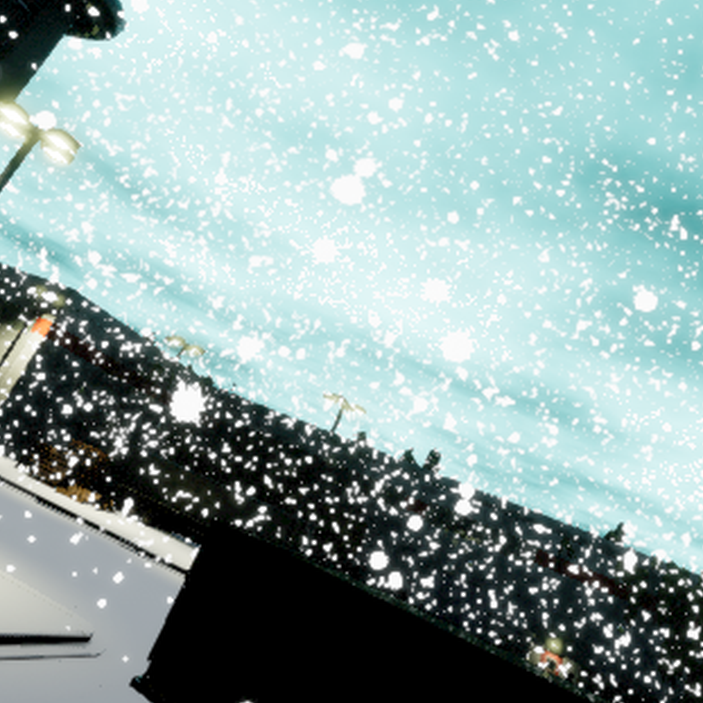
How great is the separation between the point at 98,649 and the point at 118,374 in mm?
41870

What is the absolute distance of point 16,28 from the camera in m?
18.5

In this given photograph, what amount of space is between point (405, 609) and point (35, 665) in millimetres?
8551

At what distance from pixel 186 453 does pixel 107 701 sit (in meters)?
42.2

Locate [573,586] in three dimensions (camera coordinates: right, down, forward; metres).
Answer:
(16.55, 16.56, 56.28)

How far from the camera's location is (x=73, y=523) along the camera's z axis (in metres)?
35.9

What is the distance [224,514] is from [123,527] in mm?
9813

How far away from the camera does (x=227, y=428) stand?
58.7 metres

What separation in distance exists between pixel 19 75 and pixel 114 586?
634 inches

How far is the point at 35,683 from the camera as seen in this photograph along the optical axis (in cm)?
1414

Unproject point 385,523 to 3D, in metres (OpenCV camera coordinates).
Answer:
(3.01, 12.99, 61.57)

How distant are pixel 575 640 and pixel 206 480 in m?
28.6

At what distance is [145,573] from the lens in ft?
102

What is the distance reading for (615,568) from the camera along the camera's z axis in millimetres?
55804

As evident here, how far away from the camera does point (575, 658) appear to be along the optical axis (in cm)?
5489

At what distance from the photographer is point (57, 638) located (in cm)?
1649

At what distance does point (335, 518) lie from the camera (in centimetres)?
5175

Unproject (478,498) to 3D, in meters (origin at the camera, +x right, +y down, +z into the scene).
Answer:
(10.28, 10.94, 59.91)
